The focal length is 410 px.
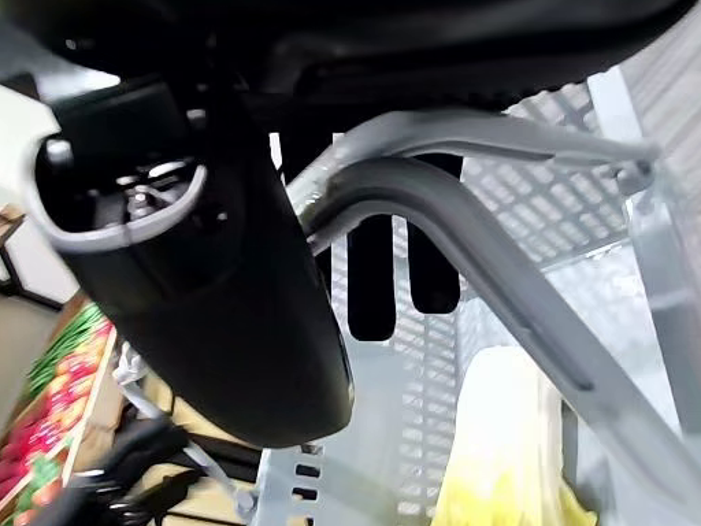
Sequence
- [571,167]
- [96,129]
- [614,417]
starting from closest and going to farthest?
[96,129]
[614,417]
[571,167]

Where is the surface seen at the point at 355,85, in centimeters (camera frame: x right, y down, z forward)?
(0.1, -2.4, 5.6)

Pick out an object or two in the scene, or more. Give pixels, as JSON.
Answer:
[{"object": "vegetable", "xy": [503, 471]}]

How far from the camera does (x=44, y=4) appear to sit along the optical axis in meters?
0.044

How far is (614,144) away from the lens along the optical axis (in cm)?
14.7

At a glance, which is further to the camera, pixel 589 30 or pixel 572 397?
pixel 572 397

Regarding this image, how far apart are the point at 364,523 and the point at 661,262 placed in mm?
228

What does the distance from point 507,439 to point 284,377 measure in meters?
0.238

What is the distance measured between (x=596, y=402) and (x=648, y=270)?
0.105 meters

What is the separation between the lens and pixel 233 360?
63 millimetres

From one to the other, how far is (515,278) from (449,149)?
0.025m

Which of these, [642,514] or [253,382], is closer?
[253,382]

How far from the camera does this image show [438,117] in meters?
0.069

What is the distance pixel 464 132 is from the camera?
72 millimetres

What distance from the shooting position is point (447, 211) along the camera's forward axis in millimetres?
71

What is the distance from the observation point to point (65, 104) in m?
0.049

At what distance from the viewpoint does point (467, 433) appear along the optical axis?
280mm

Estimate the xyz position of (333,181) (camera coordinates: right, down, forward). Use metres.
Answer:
(-0.003, -0.015, 0.074)
